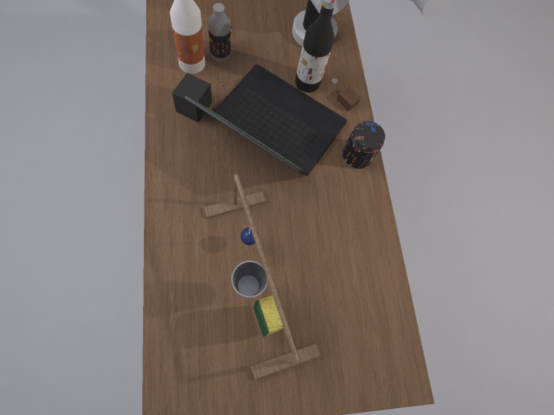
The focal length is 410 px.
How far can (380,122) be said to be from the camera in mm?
2254

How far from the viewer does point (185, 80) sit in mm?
1075

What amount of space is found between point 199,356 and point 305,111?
0.71 metres

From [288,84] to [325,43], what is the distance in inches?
7.70

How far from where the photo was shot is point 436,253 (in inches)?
79.43

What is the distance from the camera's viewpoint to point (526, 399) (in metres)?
1.82

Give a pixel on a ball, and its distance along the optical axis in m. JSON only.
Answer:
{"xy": [247, 236], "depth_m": 0.940}

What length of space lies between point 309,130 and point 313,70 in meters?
0.16

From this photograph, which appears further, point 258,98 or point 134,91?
point 134,91

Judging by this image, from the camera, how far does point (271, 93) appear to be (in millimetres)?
1177

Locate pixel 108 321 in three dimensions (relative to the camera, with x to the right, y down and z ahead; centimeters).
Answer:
(-72.8, 49.1, 175.1)

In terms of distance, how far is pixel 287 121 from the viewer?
3.769 feet

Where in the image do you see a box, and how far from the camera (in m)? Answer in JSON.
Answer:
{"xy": [195, 92], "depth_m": 1.065}

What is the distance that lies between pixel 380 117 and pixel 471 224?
73.8 cm

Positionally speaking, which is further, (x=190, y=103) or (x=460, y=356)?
(x=460, y=356)

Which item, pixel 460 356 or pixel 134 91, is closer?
pixel 460 356

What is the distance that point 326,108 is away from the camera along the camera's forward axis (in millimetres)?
1178

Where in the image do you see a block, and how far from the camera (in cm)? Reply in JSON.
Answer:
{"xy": [348, 99], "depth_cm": 117.4}

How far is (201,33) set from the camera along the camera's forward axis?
1077 millimetres

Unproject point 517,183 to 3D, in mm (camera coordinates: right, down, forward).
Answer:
(1284, -128, 2206)

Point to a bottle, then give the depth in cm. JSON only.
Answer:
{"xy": [316, 48], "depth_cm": 103.7}
